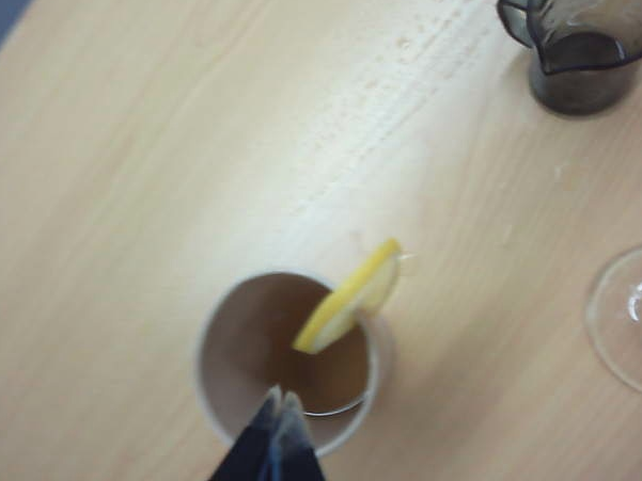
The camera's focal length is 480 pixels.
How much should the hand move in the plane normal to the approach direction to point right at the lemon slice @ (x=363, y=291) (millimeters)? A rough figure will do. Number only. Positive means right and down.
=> [22, 22]
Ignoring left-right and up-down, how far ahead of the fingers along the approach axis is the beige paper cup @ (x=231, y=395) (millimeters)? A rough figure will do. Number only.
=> 81
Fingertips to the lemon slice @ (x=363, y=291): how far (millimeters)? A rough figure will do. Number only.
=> 79
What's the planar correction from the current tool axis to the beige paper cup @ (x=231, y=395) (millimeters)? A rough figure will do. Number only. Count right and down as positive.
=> [-31, 84]
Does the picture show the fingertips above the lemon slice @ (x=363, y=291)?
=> no
